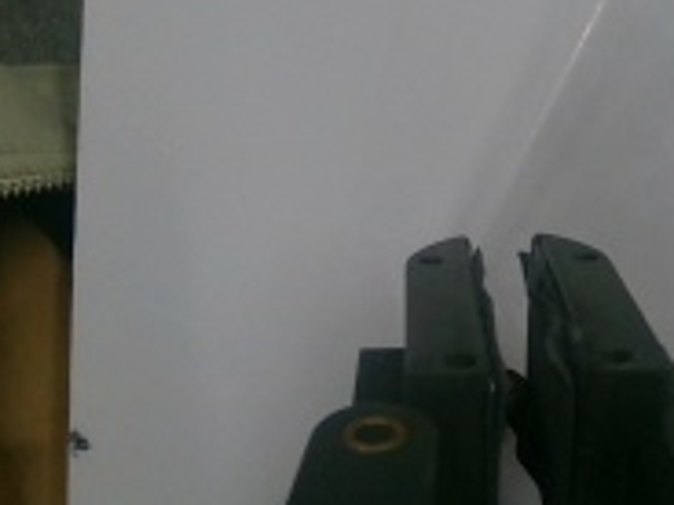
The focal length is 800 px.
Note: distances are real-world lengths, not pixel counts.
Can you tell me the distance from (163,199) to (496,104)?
0.061 m

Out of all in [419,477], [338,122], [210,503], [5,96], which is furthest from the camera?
[5,96]

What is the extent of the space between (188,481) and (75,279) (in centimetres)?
4.0

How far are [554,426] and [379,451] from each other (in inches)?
0.94

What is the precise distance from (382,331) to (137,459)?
4.1cm

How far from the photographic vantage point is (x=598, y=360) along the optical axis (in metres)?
0.080

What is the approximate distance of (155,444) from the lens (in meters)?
0.123

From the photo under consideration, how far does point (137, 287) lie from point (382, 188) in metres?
0.044

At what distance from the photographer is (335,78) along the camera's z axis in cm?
14.8

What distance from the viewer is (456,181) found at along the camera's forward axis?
0.446 feet

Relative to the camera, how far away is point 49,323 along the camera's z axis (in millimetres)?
188

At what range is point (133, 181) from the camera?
0.470 feet

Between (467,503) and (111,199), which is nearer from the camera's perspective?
(467,503)

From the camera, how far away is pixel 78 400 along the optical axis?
12.8 cm

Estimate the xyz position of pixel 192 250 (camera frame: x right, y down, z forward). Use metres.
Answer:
(-0.023, 0.000, 0.136)

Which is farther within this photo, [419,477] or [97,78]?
[97,78]

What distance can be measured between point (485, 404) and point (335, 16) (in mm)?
96

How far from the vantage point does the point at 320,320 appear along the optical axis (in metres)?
0.128

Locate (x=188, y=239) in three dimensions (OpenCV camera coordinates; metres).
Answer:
(-0.024, -0.002, 0.137)

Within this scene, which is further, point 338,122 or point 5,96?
point 5,96

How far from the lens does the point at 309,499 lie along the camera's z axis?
68 mm

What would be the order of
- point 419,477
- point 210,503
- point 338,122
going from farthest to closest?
point 338,122 > point 210,503 > point 419,477

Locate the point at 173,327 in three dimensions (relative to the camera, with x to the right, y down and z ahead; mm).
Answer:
(-25, 12, 131)
